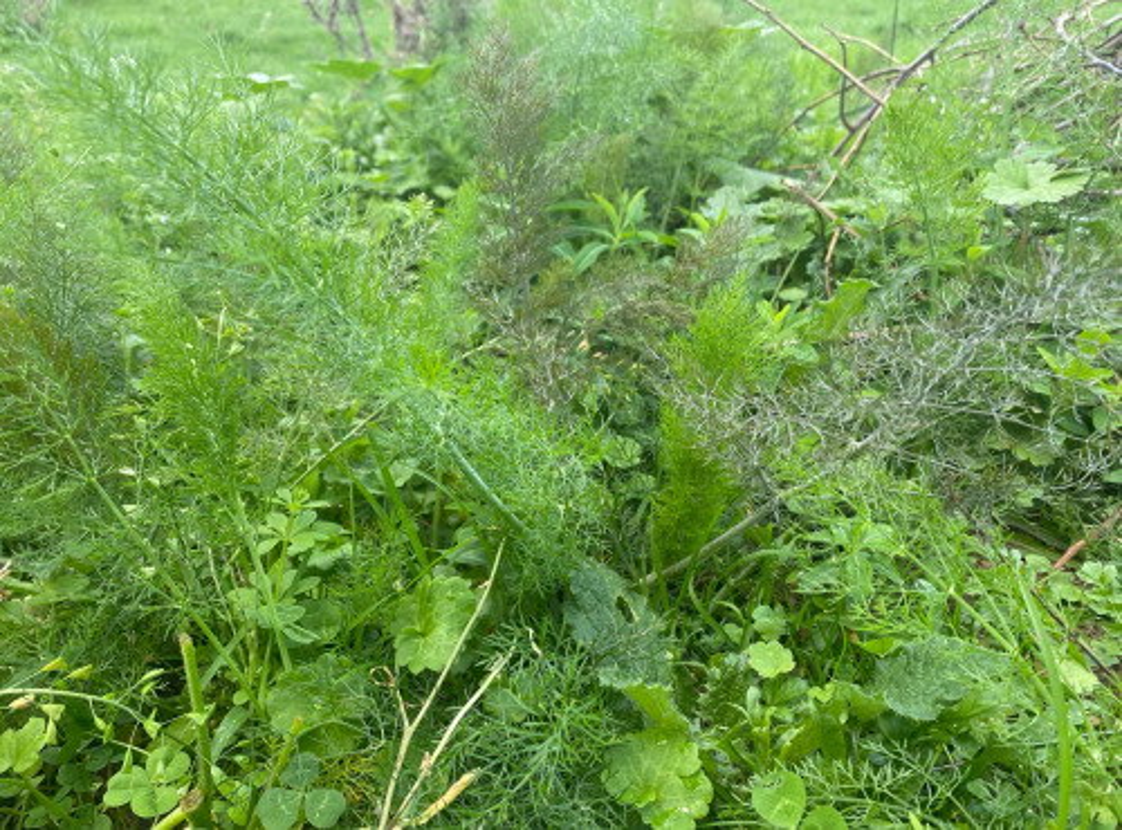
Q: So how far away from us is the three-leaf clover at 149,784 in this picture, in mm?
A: Approximately 613mm.
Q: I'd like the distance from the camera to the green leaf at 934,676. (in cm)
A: Roughly 62.5cm.
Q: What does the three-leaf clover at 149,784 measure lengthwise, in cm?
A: 4.8cm end to end.
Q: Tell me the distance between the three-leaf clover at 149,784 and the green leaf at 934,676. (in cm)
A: It comes to 40.7cm.
